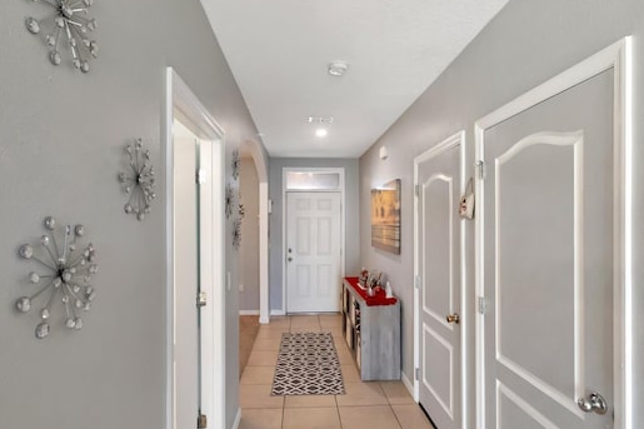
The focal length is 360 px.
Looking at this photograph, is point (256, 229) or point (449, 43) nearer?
point (449, 43)

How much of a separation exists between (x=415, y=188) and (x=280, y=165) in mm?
3157

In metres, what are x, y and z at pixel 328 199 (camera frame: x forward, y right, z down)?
(5.94, 0.10, -0.24)

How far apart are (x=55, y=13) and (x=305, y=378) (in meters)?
3.41

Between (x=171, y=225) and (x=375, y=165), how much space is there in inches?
144

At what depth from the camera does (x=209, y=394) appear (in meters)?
2.05

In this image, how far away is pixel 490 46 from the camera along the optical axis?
6.23 ft

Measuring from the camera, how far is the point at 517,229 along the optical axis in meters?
1.64

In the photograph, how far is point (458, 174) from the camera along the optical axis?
7.44 ft

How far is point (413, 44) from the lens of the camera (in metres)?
2.16

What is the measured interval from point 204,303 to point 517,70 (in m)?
1.99

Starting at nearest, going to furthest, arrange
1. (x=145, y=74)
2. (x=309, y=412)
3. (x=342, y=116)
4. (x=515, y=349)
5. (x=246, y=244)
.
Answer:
(x=145, y=74), (x=515, y=349), (x=309, y=412), (x=342, y=116), (x=246, y=244)

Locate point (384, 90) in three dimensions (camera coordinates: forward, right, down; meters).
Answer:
(2.91, 0.49, -0.97)

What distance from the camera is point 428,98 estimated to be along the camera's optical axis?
9.27 ft

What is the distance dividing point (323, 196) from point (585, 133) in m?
4.76

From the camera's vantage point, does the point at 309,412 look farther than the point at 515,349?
Yes

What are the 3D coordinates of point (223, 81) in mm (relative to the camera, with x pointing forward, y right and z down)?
(2269, -608, -811)

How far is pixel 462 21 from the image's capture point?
191 centimetres

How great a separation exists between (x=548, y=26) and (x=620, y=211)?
0.82 meters

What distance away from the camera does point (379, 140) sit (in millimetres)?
4527

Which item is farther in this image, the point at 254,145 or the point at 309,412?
the point at 254,145

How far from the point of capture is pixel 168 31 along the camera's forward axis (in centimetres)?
133

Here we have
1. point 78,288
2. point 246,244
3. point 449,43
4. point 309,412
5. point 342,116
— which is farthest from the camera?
point 246,244
